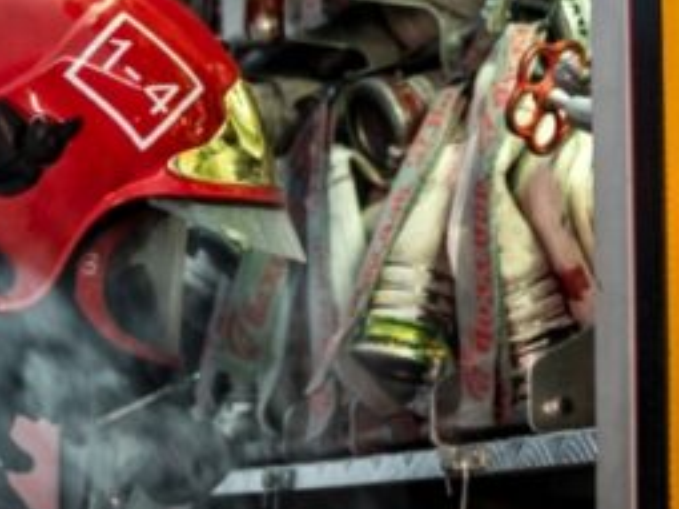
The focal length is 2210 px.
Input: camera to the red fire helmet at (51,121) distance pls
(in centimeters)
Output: 161.4 cm.
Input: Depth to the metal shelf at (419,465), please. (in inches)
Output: 65.8 in.
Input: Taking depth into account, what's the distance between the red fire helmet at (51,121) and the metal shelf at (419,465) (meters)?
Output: 0.377 m.
